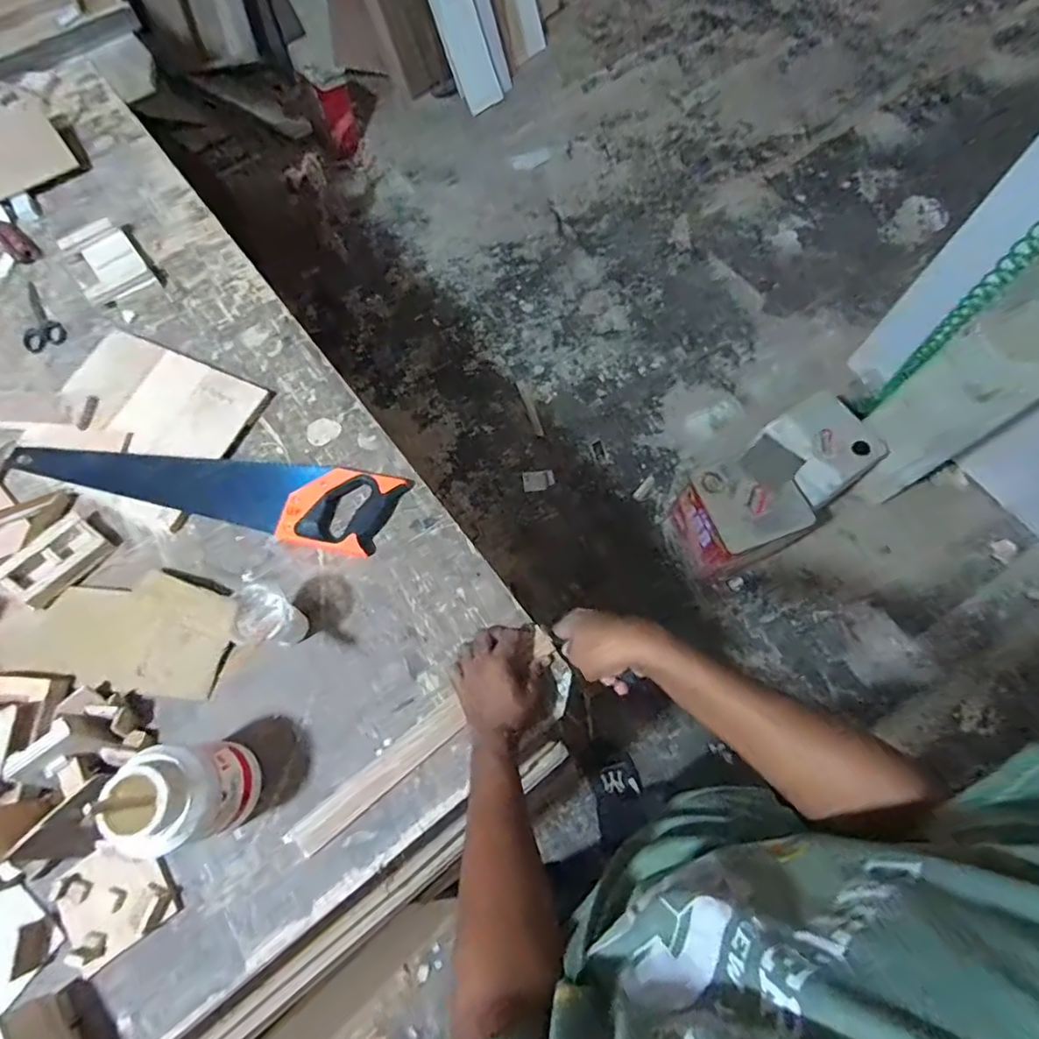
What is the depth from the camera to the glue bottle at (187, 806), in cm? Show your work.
Edge pixels: (96, 829), (259, 762)
Real span across the line of sight ≈ 17.7 cm
Span in pixels = sqrt((259 - 96)^2 + (829 - 762)^2) = 176 px
Focal length ≈ 560 px
Distance = focal length * real span / span in pixels = 560 * 17.7 / 176 = 56.3 cm
